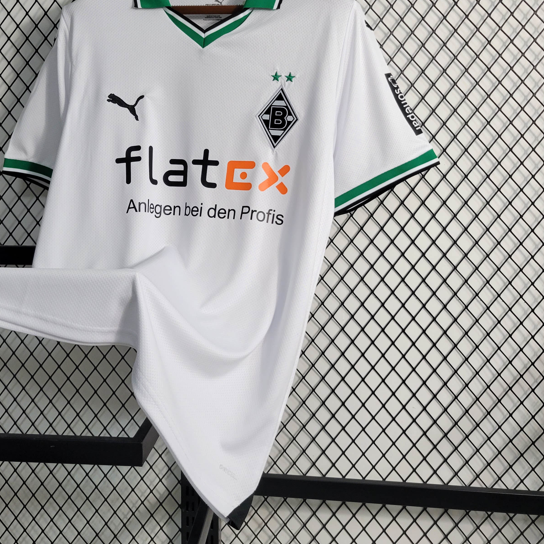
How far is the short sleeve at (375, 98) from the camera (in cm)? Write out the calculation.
Opposite edges: (354, 6), (435, 163)
Physical size ≈ 24.5 cm
Size in pixels = √((435 - 354)² + (163 - 6)²) = 177 px
Focal length ≈ 690 px
Distance = focal length · physical size / size in pixels = 690 · 24.5 / 177 = 95.5 cm
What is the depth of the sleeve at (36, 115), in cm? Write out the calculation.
Opposite edges: (65, 22), (13, 175)
Physical size ≈ 23.6 cm
Size in pixels = √((65 - 13)² + (175 - 22)²) = 162 px
Distance = focal length · physical size / size in pixels = 690 · 23.6 / 162 = 100.5 cm
